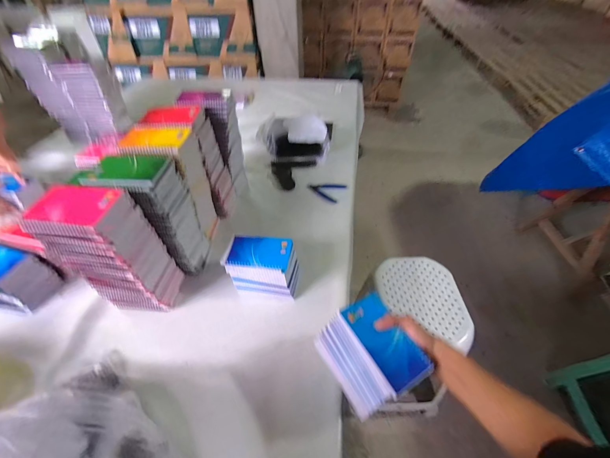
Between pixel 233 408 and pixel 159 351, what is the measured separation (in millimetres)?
189

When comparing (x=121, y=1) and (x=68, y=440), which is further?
(x=121, y=1)

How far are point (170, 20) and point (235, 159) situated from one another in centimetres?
157.3

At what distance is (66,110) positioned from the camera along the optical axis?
0.977 metres

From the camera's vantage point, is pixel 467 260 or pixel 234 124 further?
pixel 467 260

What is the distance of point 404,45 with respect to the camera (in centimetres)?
218.3

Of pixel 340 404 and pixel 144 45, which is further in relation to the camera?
pixel 144 45

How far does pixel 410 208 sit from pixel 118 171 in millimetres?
1612

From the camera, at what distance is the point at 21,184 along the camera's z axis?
81.7 cm

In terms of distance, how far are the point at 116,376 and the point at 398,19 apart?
2637 mm

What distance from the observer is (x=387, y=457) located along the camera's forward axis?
1.093m

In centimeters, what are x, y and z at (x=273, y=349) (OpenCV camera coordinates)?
(-6.0, 23.1, 54.2)

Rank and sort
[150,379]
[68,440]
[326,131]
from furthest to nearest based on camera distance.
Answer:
[326,131] → [150,379] → [68,440]

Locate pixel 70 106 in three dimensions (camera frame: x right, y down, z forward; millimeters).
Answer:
(-805, -419, 967)

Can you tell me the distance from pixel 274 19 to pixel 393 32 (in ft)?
3.453

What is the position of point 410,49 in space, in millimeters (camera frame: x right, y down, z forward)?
(821, -1399, 2199)

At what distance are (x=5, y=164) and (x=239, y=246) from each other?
0.794 m

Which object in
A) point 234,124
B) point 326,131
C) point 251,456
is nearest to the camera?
point 251,456

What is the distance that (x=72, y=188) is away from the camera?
46.3cm

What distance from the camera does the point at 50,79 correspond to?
2.958 ft

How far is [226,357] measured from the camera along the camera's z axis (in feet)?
1.789

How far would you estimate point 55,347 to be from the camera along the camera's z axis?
1.812 ft

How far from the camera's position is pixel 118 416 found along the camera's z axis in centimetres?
40.7
